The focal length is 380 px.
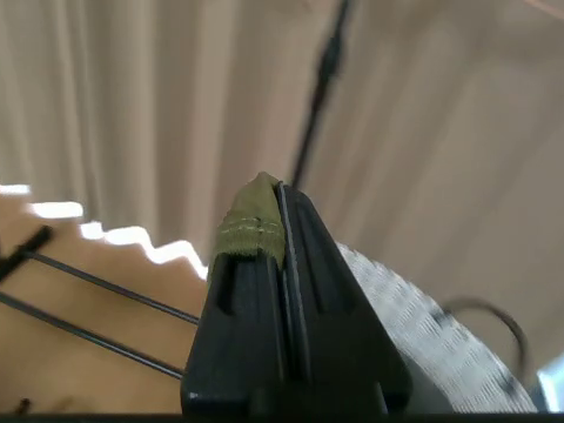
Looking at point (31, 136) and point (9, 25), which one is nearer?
point (9, 25)

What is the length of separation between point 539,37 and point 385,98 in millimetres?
258

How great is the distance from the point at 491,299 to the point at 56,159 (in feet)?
3.99

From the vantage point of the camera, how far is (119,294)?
0.99 metres

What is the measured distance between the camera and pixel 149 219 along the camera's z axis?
42.61 inches

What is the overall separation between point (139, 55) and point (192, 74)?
127 millimetres

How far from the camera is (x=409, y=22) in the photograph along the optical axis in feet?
2.31

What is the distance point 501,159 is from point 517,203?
127 millimetres

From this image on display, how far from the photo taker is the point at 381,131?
2.732 ft

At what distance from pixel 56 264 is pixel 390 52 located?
3.189ft

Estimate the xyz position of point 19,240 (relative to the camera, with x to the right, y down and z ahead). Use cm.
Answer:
(-75.8, 8.3, 103.0)

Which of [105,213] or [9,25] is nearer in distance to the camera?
[9,25]

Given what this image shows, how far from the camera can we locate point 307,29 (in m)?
0.72

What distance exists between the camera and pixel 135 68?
82.9cm

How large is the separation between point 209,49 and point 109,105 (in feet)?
0.96

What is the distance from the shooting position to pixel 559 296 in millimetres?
967

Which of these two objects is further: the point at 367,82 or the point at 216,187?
the point at 216,187

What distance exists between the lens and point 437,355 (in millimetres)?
669

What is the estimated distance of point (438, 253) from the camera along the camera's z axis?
39.52 inches

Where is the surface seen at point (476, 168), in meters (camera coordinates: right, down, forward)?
(0.408, -0.091, 0.854)

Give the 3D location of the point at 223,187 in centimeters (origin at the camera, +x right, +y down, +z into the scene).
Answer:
(-15.4, -6.3, 99.1)
